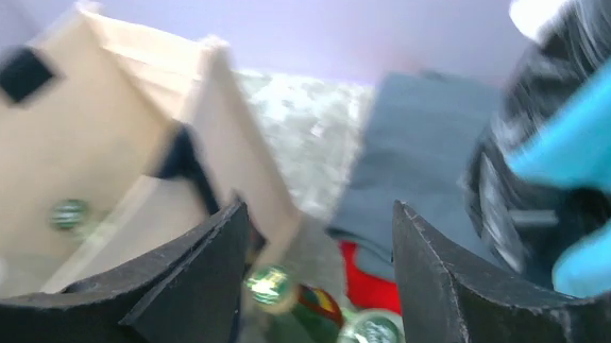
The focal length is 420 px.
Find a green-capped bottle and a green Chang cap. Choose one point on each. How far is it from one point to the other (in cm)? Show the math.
Green-capped bottle: at (301, 322), depth ≈ 29.4 cm
Green Chang cap: at (70, 213), depth ≈ 32.2 cm
Difference in the image plane ≈ 19.6 cm
Depth difference = 32.2 - 29.4 = 2.8 cm
Straight-line distance = sqrt(difference in the image plane^2 + depth difference^2) = sqrt(19.6^2 + 2.8^2) = 19.8 cm
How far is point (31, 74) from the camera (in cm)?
30.8
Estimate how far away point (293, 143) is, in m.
0.55
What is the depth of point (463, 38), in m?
0.49
